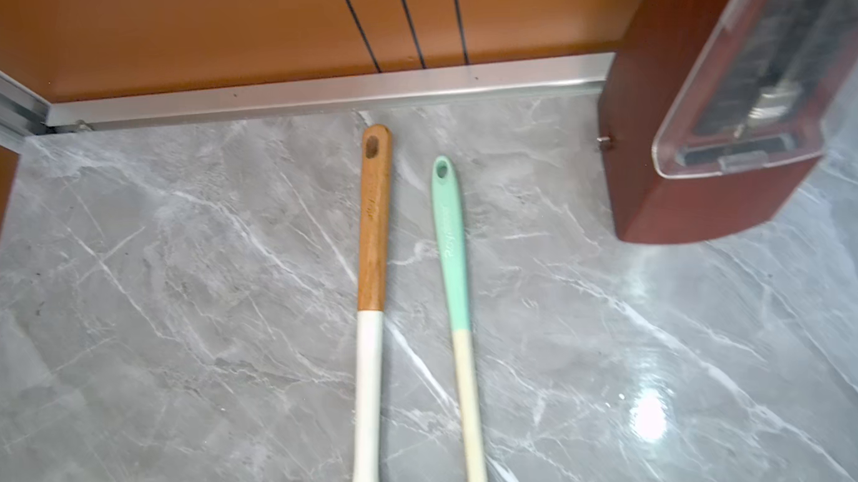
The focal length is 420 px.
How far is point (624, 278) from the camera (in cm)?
26.1
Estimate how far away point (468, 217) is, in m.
0.285
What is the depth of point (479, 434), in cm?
24.9
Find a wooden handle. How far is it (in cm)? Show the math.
Position in the image: (376, 140)
Opposite edges: (371, 309), (377, 125)
Size in the image = sqrt((377 - 371)^2 + (309 - 125)^2) = 184 px
Real size: about 11.9 cm
Depth = focal length * real size / size in the image = 420 * 11.9 / 184 = 27.2 cm
